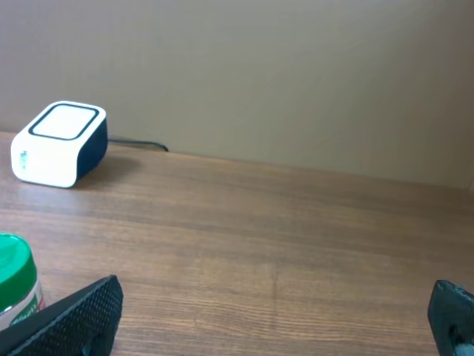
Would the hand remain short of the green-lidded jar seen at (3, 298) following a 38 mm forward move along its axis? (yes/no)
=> Yes.
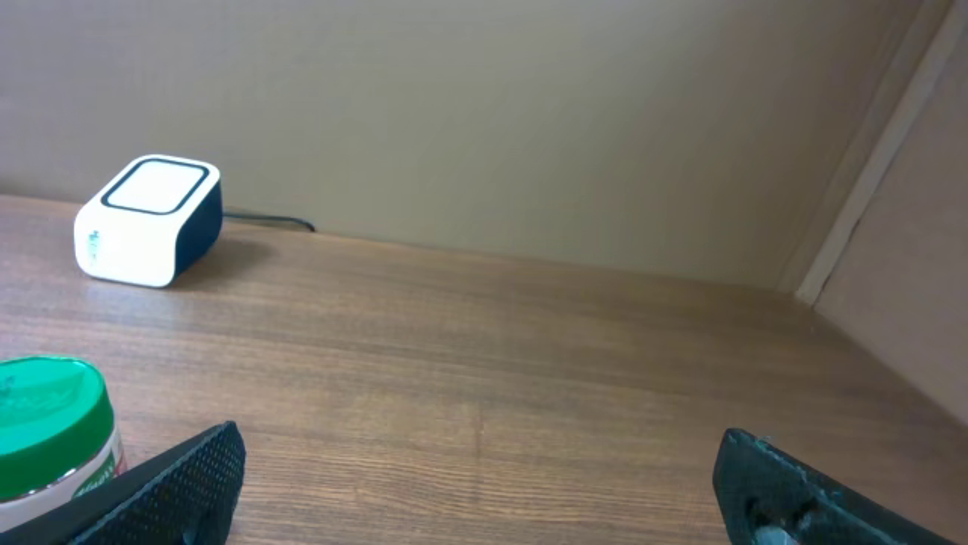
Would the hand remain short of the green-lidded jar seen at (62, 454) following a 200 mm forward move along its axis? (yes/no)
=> No.
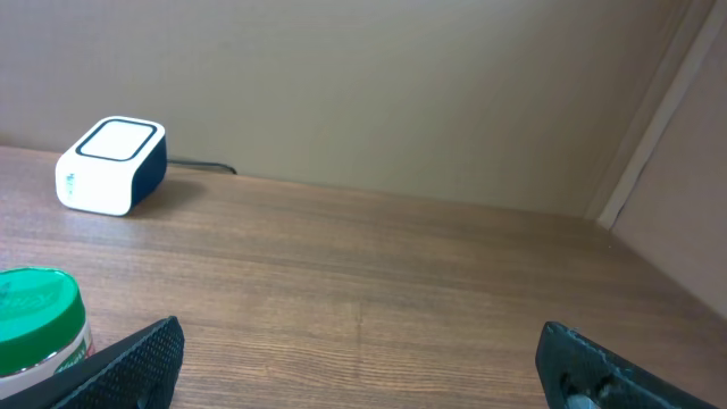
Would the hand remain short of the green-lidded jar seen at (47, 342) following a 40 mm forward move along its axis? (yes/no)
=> Yes.
